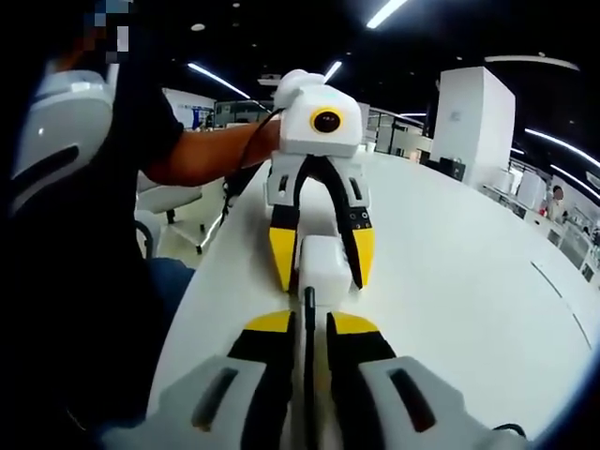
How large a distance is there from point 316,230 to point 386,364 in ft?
0.679

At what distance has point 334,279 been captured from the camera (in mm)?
139

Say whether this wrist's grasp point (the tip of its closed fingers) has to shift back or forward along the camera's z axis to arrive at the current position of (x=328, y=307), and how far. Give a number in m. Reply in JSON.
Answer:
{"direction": "forward", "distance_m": 0.021}

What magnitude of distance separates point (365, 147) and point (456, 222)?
118.8cm

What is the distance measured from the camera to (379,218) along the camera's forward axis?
31.4cm

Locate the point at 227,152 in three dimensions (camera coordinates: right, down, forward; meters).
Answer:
(-0.118, -0.107, 0.257)

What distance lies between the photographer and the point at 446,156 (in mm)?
2354

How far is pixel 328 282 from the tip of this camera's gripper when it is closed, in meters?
0.019

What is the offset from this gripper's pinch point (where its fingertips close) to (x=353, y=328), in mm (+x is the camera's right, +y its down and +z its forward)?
(11, -3, -38)

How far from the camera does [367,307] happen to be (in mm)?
149

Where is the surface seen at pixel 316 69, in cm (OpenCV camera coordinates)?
(18.3, -398.8, 391.2)

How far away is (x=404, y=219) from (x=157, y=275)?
0.453m

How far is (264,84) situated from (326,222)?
20.997 feet

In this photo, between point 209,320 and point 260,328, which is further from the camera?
point 209,320

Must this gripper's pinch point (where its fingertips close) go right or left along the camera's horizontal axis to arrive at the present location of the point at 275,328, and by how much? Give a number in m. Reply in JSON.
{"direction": "left", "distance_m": 0.028}

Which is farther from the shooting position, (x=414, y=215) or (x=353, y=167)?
(x=414, y=215)

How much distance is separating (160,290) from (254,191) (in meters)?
0.252

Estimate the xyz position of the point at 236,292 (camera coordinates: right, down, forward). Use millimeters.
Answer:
(-59, 55, 149)

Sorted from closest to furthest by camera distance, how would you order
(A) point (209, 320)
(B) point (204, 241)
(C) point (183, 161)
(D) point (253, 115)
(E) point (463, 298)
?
(A) point (209, 320)
(E) point (463, 298)
(C) point (183, 161)
(B) point (204, 241)
(D) point (253, 115)

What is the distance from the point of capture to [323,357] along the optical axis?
0.353ft

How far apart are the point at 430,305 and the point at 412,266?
0.060 metres

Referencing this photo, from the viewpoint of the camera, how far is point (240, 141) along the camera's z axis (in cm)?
25.4

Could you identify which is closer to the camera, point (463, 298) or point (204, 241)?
point (463, 298)

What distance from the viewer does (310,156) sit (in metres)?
0.183

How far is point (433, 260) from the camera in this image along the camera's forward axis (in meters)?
0.218

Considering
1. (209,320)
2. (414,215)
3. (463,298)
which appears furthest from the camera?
(414,215)

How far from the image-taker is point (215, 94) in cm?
466.8
